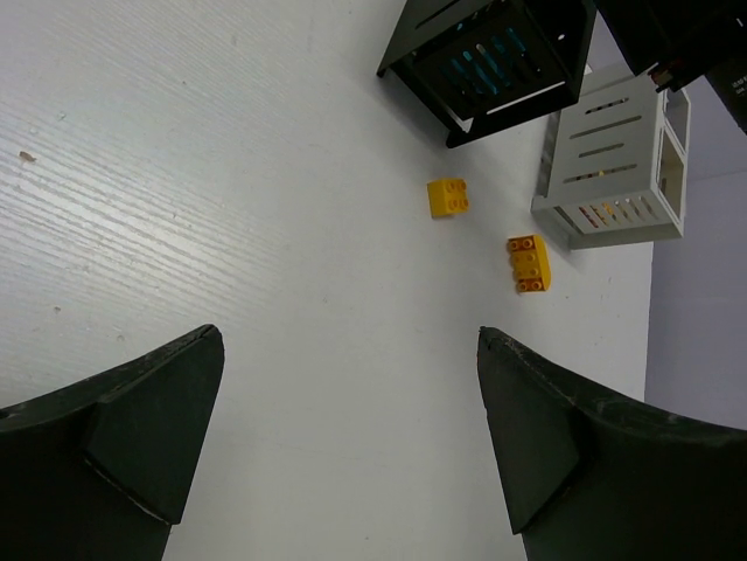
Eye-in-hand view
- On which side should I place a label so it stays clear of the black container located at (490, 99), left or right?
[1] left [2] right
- 1
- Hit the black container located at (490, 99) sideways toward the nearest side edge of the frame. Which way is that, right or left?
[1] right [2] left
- 1
